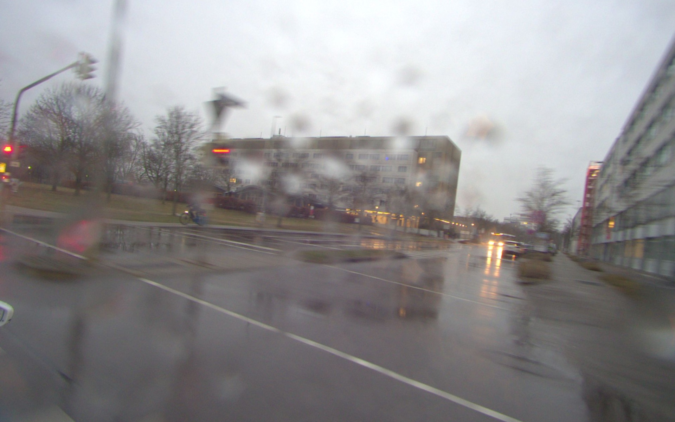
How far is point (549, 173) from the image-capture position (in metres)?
23.7

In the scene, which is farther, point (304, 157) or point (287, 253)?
point (304, 157)

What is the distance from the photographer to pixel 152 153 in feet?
92.8

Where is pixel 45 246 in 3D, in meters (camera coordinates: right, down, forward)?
(-7.07, 0.61, 8.35)

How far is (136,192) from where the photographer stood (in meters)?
67.8

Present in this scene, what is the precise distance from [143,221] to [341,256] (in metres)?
14.3

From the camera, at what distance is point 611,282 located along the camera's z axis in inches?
659

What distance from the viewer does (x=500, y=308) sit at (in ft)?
28.3

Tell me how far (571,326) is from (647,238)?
1228 inches

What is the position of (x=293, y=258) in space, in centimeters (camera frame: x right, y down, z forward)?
(-156, 125, 1184)

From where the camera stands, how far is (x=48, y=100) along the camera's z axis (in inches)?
1449

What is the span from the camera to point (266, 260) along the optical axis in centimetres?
1061

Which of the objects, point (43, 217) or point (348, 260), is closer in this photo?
point (348, 260)

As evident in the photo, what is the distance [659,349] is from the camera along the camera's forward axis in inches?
246

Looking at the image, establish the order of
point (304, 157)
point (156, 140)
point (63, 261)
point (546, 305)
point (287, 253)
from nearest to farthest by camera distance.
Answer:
point (63, 261) < point (546, 305) < point (287, 253) < point (156, 140) < point (304, 157)

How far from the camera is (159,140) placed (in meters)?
27.9

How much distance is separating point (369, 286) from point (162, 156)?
24.9 m

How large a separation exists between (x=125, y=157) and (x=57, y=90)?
14271mm

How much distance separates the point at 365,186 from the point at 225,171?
1564 inches

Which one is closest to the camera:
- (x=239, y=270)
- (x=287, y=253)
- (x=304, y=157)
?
(x=239, y=270)

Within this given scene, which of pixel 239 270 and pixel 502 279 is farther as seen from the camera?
pixel 502 279

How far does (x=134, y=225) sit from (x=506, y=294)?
18163 millimetres

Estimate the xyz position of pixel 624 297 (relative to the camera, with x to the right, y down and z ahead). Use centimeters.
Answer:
(1020, 264, 1240)
